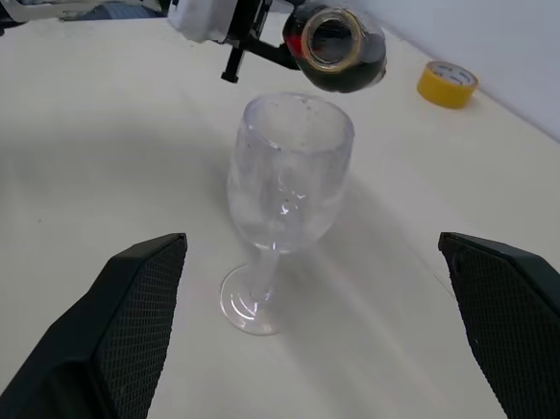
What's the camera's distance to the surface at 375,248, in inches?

approx. 15 in

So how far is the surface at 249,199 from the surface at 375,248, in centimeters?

approx. 22 cm

